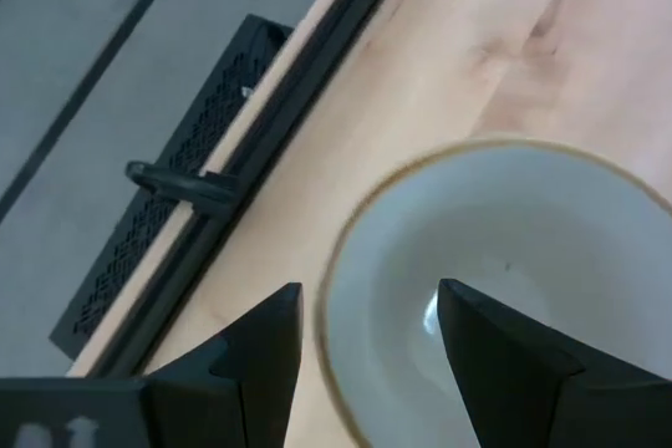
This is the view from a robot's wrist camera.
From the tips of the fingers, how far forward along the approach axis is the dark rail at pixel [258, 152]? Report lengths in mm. 151 mm.
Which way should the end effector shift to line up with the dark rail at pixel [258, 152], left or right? Left.
